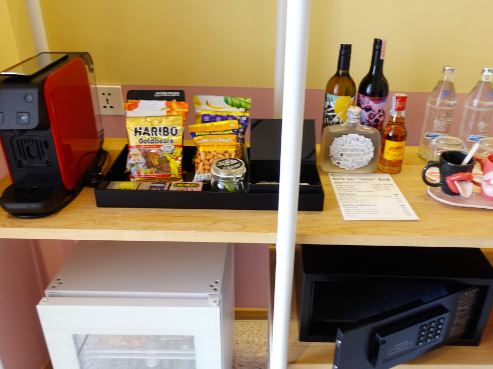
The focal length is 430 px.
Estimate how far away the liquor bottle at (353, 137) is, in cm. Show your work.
Edges: (351, 106), (351, 173)
True span: about 16.1 cm
Apparent span = 173 - 106 = 67 px
Depth = focal length * true span / apparent span = 430 * 16.1 / 67 = 103.3 cm
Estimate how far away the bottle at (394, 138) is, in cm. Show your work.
Edges: (400, 93), (389, 173)
True span: about 19.4 cm
Apparent span = sqrt((400 - 389)^2 + (173 - 93)^2) = 81 px
Depth = focal length * true span / apparent span = 430 * 19.4 / 81 = 103.0 cm
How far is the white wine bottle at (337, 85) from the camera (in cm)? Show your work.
Edges: (345, 43), (337, 124)
True span: about 20.4 cm
Apparent span = sqrt((345 - 337)^2 + (124 - 43)^2) = 81 px
Depth = focal length * true span / apparent span = 430 * 20.4 / 81 = 108.3 cm
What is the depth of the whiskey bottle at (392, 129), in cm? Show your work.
Edges: (400, 93), (389, 173)
True span: about 19.4 cm
Apparent span = sqrt((400 - 389)^2 + (173 - 93)^2) = 81 px
Depth = focal length * true span / apparent span = 430 * 19.4 / 81 = 103.0 cm
